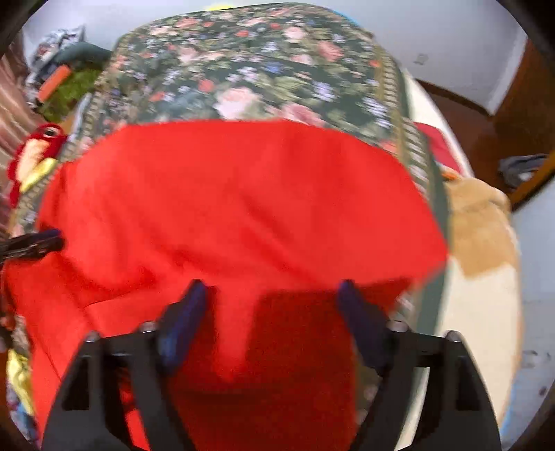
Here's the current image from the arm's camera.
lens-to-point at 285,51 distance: 10.4 inches
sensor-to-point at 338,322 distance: 4.1 inches
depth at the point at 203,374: 3.7 inches
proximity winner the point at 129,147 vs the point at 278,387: The point at 278,387
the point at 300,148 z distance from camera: 5.1 inches
